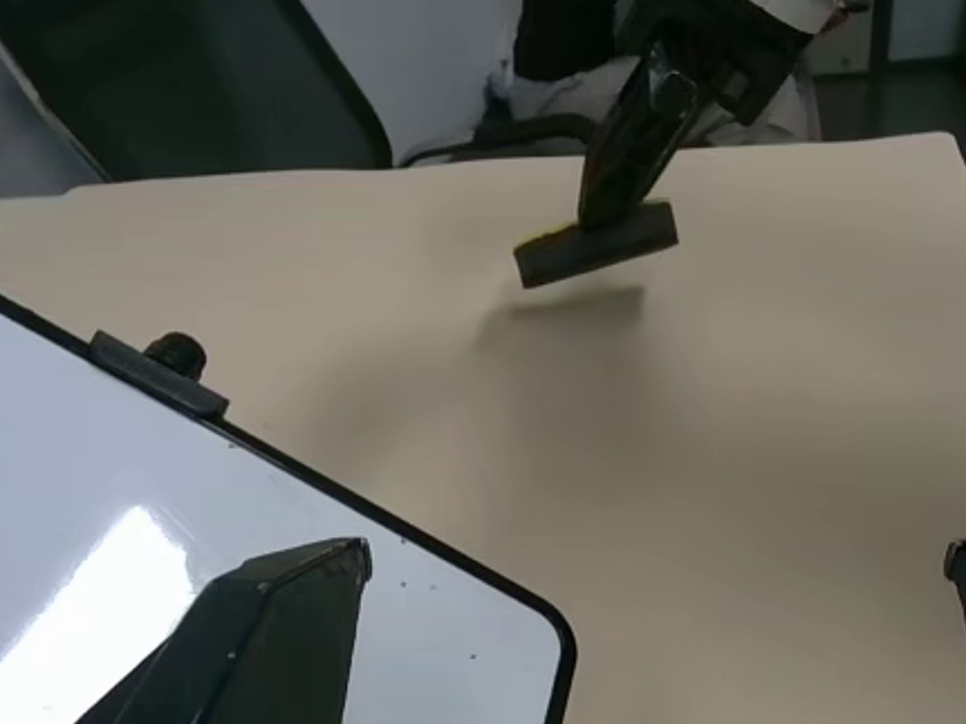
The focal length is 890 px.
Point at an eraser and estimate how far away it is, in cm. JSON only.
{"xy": [595, 245], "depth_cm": 39.2}
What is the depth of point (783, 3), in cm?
28.1
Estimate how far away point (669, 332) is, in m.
0.383
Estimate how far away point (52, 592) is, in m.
0.178
